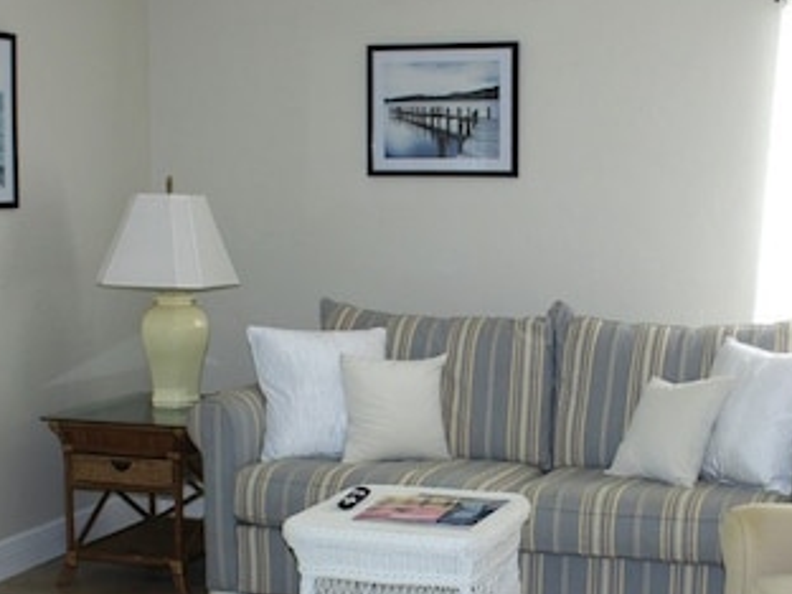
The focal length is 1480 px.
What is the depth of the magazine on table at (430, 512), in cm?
376.4
